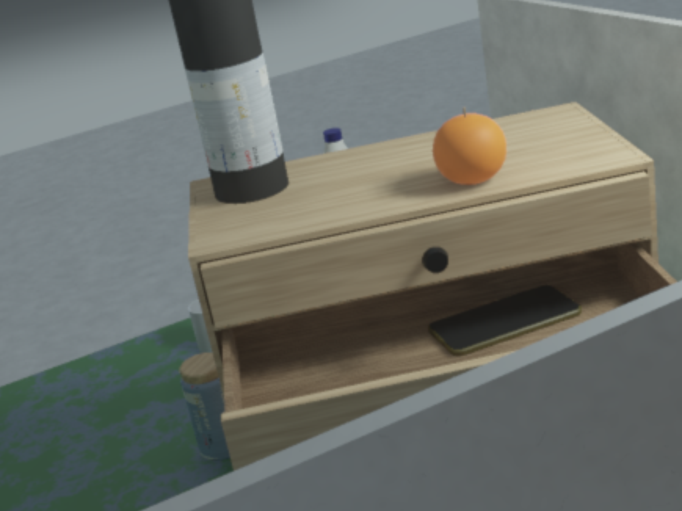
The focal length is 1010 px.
Find the distance between the jar seen at (204, 405) and the camera. Give it in metres. Number only. 1.364
What's the camera depth reading for the phone seen at (504, 320) in metres? Number only. 1.105
Please give distance of the bottle seen at (224, 68) from the jar seen at (204, 405). Give it in metres. Number only. 0.498
